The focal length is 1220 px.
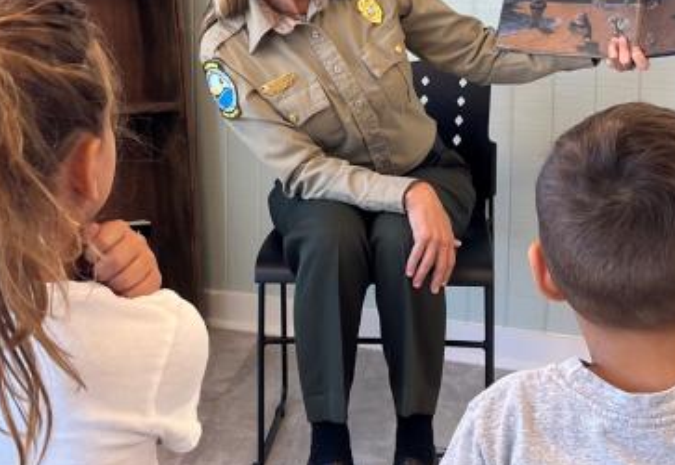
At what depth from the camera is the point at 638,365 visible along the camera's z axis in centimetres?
98

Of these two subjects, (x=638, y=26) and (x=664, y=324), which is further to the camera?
(x=638, y=26)

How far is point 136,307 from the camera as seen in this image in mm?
994

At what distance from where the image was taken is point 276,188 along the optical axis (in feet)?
8.14

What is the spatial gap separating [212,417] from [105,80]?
1776mm

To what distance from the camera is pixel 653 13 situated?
2278 millimetres

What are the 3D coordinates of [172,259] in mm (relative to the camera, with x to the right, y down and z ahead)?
(-442, 72, 3264)

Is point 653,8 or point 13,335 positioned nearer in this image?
point 13,335

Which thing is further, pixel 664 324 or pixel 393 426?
pixel 393 426

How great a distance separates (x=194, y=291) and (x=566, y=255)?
2.32 m

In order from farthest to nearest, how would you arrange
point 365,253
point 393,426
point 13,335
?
point 393,426
point 365,253
point 13,335

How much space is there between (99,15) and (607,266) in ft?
7.88

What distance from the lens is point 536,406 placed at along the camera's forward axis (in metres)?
0.94

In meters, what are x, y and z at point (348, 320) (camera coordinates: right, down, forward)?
(0.02, 0.16, 2.24)

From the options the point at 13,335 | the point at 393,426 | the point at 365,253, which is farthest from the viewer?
the point at 393,426

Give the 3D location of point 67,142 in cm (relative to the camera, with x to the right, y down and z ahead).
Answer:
(-23, -8, 102)

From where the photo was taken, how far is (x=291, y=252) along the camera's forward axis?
229 cm

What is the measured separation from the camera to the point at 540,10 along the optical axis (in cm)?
238

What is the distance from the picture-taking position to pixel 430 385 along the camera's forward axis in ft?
7.42

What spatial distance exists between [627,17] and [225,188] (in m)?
1.34

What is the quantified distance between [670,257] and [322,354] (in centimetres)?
135

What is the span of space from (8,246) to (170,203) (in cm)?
232

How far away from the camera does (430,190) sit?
7.31ft
